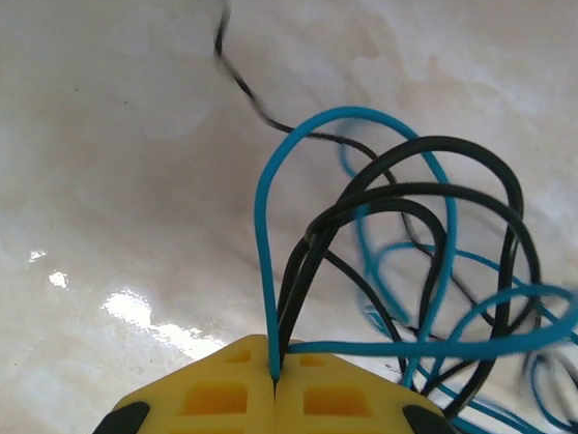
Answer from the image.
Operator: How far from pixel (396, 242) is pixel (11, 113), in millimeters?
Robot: Roughly 124mm in a straight line.
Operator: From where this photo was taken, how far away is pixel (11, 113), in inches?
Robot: 4.5in from the camera.
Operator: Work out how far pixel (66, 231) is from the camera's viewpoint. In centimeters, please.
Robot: Roughly 12.1cm.
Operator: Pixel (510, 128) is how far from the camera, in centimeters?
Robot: Roughly 13.6cm.
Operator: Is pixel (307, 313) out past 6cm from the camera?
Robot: yes
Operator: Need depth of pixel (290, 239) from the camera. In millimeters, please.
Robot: The camera is 131mm from pixel (290, 239).
